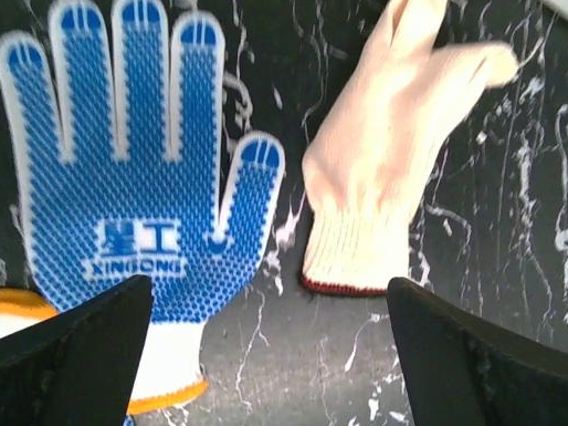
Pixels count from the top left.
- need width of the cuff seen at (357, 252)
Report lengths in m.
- 0.064m.
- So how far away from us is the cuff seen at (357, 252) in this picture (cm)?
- 25.8cm.
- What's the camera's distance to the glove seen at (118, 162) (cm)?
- 23.2cm.
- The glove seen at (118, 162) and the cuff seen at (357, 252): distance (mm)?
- 144mm.
